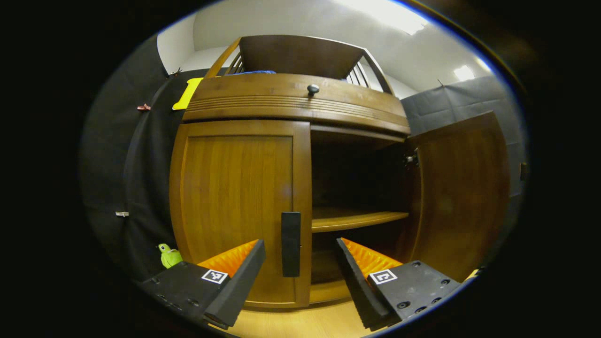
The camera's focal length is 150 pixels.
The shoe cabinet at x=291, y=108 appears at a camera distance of 27.6 cm.
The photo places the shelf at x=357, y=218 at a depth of 30.0 cm.
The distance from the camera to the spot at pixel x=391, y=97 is 33.4 cm.
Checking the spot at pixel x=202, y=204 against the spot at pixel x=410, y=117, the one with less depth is the spot at pixel x=202, y=204.
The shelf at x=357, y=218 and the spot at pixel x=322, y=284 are 30.3 cm apart.
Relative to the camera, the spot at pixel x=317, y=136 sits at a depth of 33.4 cm.
